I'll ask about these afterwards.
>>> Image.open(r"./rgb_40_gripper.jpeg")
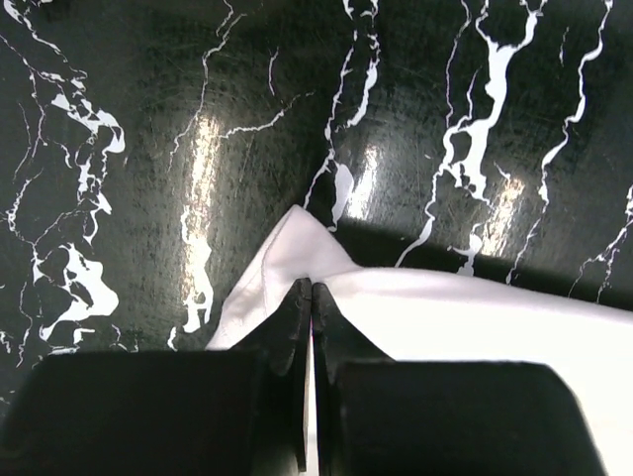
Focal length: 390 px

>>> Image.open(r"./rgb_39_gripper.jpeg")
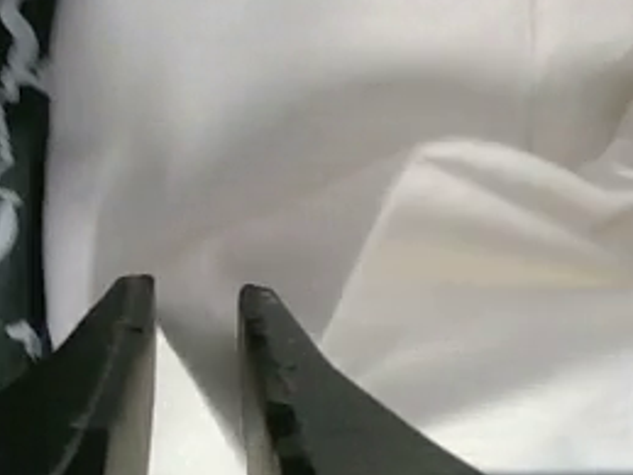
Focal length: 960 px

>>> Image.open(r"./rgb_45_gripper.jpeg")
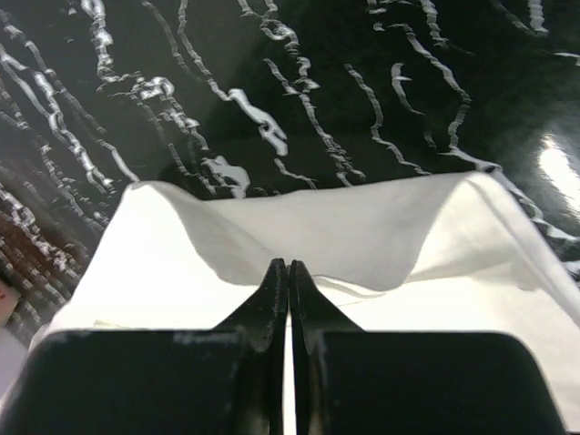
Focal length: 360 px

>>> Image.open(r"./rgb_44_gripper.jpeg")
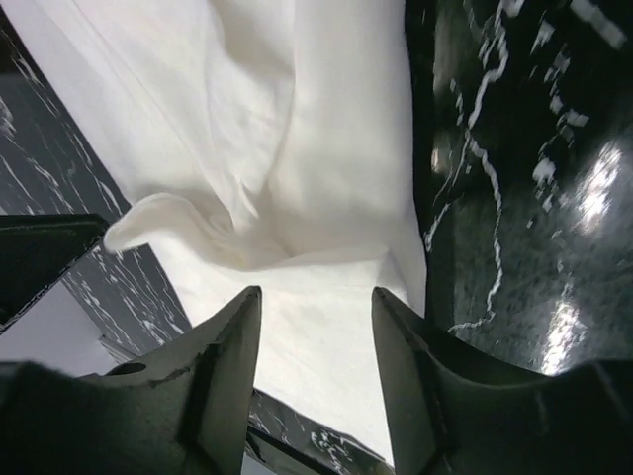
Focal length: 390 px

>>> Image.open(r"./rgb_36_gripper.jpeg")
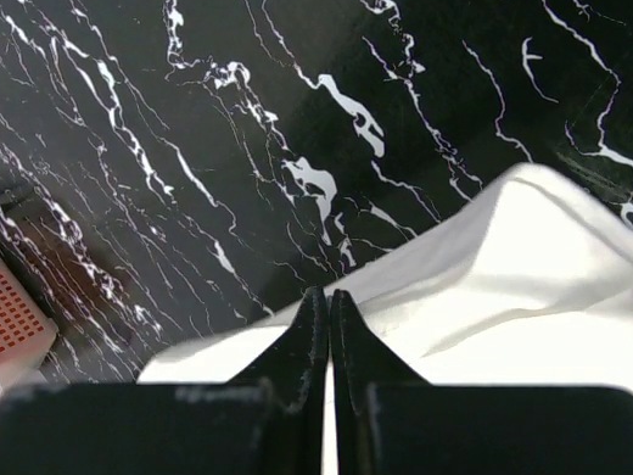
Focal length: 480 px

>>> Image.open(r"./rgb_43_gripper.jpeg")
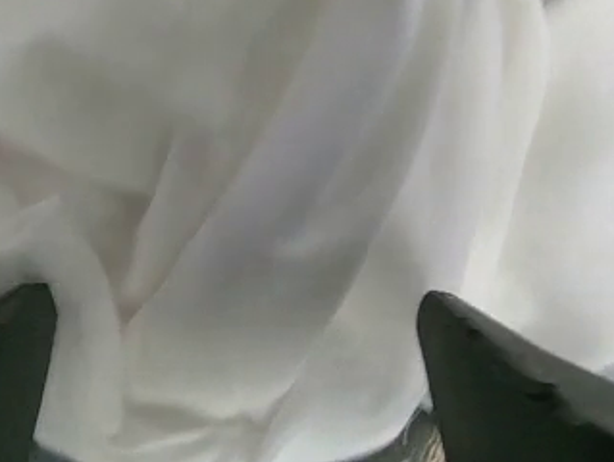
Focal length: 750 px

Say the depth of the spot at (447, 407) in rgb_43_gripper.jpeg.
Roughly 13.6 centimeters.

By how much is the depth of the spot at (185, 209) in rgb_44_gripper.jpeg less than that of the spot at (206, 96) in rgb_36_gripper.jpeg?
7.8 centimeters.

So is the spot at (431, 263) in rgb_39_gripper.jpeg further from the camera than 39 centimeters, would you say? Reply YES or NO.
NO.

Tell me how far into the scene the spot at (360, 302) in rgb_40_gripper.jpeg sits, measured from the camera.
Roughly 16.5 centimeters.

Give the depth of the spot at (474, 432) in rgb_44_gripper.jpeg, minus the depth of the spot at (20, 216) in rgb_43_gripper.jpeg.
-8.3 centimeters.

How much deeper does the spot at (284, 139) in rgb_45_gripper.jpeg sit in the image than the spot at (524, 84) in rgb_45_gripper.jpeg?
Roughly 7.0 centimeters.

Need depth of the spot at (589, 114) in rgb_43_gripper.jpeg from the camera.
Roughly 17.2 centimeters.

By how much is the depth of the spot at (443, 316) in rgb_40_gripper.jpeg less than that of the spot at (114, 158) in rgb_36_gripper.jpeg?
22.9 centimeters.

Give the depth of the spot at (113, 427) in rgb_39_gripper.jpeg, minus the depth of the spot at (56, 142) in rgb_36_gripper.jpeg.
-36.7 centimeters.

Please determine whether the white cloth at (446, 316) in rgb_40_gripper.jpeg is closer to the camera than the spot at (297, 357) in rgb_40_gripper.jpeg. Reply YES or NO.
NO.

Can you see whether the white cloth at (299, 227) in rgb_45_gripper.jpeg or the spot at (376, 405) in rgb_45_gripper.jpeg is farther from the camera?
The white cloth at (299, 227) in rgb_45_gripper.jpeg.

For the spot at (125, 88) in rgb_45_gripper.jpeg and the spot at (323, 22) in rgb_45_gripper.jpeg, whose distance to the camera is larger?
The spot at (125, 88) in rgb_45_gripper.jpeg.

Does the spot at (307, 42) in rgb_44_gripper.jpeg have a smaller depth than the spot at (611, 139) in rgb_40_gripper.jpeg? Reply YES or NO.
YES.

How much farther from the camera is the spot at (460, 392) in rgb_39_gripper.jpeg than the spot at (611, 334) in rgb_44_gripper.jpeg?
7.9 centimeters.

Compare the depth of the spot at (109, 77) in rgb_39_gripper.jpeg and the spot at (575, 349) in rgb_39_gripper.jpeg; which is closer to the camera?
The spot at (109, 77) in rgb_39_gripper.jpeg.

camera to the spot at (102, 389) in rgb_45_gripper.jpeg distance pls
Roughly 3.1 centimeters.

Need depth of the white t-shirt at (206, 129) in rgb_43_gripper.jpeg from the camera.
Roughly 13.5 centimeters.

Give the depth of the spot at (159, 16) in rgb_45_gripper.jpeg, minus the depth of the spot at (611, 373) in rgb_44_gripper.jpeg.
18.9 centimeters.

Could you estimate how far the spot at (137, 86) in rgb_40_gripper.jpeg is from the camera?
Roughly 15.2 centimeters.

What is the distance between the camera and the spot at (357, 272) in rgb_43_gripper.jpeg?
Roughly 14.4 centimeters.

